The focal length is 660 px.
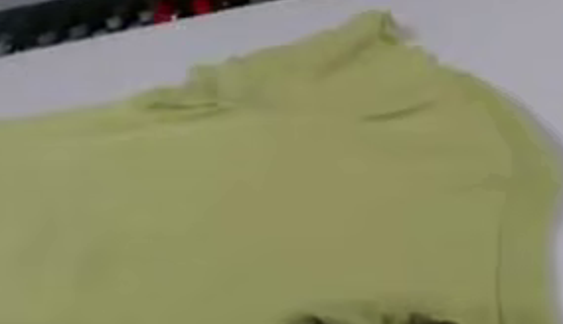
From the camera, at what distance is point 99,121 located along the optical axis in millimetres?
481

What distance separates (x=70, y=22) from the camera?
1.407 m

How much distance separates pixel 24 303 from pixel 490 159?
0.820 ft

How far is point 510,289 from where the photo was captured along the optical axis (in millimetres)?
262

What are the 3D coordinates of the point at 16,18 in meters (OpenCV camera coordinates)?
(-0.531, -0.288, 1.407)

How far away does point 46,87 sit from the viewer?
22.02 inches

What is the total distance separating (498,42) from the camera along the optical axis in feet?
1.394

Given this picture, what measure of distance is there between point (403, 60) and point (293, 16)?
5.46 inches

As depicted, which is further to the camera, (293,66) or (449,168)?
(293,66)

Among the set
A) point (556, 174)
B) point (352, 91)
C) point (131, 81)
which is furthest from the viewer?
point (131, 81)

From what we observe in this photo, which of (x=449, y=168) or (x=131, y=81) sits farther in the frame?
(x=131, y=81)

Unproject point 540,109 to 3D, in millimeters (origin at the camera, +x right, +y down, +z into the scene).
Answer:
(145, -29, 355)

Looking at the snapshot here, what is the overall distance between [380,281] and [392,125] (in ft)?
0.406

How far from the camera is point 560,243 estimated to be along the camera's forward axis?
10.81 inches

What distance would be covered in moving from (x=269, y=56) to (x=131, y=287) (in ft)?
0.707

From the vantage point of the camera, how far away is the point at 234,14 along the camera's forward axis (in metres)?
0.576

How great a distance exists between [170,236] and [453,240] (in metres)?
0.151

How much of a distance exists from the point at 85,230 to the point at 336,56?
20.0 centimetres

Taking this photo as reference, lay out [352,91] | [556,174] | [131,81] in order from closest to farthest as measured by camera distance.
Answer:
[556,174], [352,91], [131,81]

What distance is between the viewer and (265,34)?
53.2cm

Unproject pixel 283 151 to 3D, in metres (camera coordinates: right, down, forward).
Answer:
(0.002, -0.006, 0.389)

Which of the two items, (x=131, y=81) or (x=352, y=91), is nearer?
(x=352, y=91)

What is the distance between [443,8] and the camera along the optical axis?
48.5 centimetres
